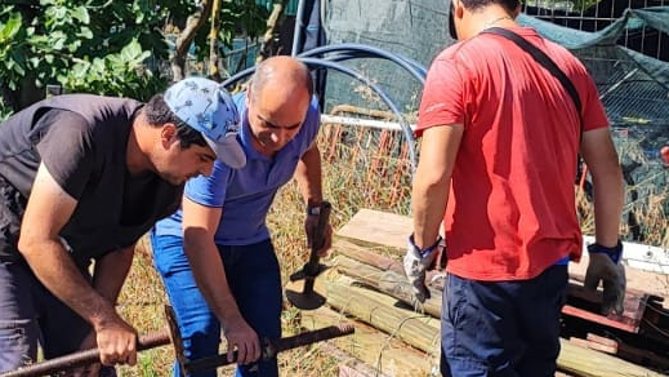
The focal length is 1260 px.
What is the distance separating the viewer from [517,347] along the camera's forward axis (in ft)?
12.6

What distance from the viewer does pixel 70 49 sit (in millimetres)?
9141

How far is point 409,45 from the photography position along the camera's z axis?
896cm

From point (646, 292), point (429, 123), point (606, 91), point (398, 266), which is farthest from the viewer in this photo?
point (606, 91)

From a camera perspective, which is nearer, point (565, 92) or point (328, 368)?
point (565, 92)

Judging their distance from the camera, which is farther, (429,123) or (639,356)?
(639,356)

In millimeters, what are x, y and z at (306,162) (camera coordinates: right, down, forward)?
(-105, -96, 4673)

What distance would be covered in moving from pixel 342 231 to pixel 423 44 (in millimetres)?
3151

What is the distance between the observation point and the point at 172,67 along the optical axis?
10331 millimetres

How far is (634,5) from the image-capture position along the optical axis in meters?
9.58

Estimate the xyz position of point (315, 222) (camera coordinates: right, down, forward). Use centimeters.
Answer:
(-7, 13, 468)

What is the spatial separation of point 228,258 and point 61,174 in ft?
3.28

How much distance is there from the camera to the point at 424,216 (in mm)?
3788

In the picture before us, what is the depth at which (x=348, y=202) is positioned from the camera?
7.64 metres

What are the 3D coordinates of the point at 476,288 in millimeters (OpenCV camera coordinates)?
(424, 300, 3809)

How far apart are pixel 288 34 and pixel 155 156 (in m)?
7.34

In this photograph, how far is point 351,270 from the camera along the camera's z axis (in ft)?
19.5

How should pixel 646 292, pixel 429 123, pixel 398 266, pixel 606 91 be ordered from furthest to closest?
pixel 606 91 → pixel 398 266 → pixel 646 292 → pixel 429 123

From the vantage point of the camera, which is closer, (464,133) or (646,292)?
(464,133)

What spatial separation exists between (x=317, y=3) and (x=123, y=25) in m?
1.48

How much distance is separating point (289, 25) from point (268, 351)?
6.93 meters

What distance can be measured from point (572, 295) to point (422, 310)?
2.18 ft

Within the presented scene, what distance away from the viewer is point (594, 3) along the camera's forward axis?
8.81m
